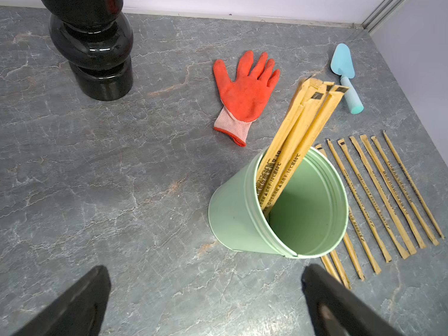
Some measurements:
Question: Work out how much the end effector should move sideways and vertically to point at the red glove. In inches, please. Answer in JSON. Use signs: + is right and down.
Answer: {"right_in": 3, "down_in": -1}

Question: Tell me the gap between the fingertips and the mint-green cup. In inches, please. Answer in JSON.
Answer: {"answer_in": 8}

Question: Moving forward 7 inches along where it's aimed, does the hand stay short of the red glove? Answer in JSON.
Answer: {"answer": true}

